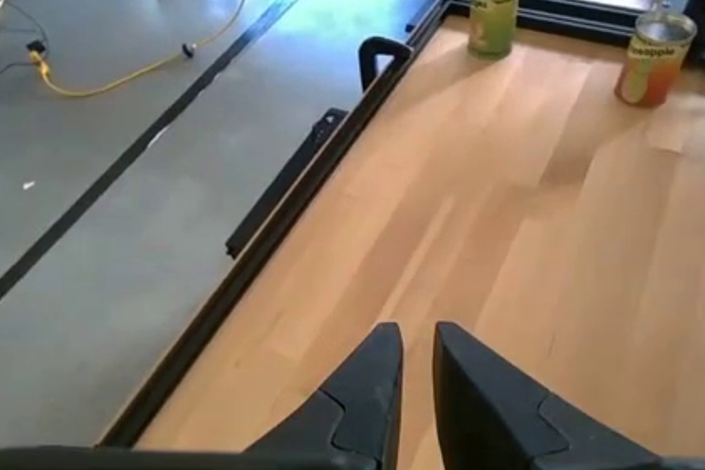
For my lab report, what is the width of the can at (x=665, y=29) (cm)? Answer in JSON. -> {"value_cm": 6.3}
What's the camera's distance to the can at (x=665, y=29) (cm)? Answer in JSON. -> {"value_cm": 63.9}
